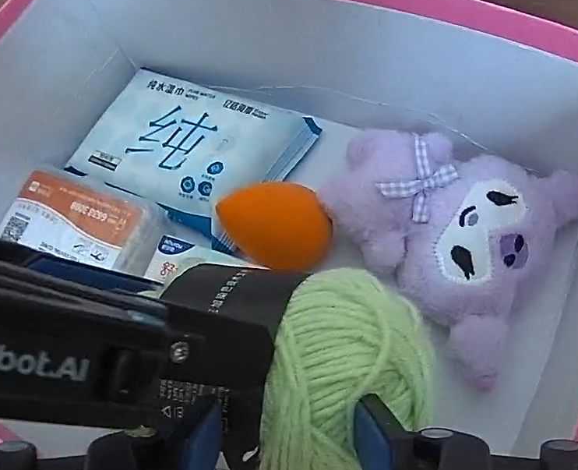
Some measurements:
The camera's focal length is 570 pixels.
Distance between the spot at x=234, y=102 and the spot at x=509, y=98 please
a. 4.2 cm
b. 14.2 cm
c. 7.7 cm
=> b.
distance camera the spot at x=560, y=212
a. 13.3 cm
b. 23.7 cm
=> b.
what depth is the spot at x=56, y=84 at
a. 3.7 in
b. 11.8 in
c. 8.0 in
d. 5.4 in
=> b.
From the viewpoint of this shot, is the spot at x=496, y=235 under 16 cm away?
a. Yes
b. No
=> b.
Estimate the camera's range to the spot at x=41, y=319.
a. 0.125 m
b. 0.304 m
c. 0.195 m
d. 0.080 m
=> d.
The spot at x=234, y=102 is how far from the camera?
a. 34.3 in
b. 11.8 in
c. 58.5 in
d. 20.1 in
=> b.
